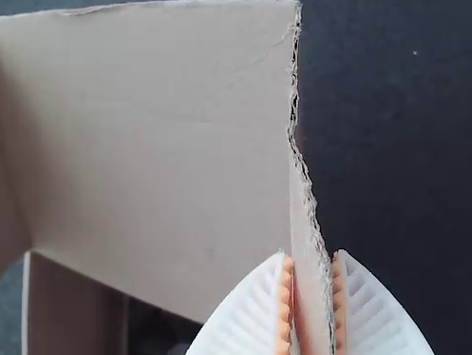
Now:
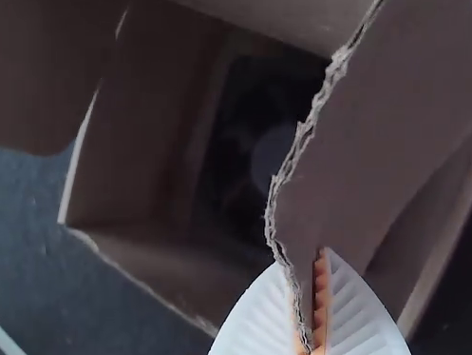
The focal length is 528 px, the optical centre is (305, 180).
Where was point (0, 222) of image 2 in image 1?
out of view
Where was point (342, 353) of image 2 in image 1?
moved
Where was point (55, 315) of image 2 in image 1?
out of view
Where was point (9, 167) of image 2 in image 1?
out of view
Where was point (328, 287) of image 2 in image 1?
moved
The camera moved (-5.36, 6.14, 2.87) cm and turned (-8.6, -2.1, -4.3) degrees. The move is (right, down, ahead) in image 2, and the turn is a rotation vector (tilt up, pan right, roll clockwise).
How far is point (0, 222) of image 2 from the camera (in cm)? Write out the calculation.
Match in image 1: out of view, so can't triangulate
Estimated depth ≈ 40.4 cm
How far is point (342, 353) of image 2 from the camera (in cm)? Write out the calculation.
Match in image 1: it moved, so can't triangulate
Estimated depth ≈ 12.1 cm
